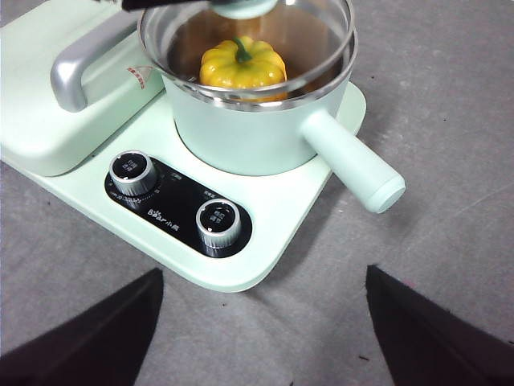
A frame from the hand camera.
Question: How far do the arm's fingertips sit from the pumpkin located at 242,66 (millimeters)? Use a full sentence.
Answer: The straight-line distance between the gripper tips and the pumpkin located at 242,66 is 238 millimeters.

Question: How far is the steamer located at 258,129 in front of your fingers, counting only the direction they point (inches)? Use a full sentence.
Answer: Ignoring sideways offset, the steamer located at 258,129 is ahead of the fingertips along the gripper's axis by 6.2 inches.

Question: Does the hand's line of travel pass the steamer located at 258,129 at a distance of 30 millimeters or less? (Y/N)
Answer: Y.

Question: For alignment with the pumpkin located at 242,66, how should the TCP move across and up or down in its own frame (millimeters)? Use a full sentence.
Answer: In the gripper's own frame, pointing the fingers straight at the pumpkin located at 242,66 calls for a shift of 19 millimeters to the left and 60 millimeters up.

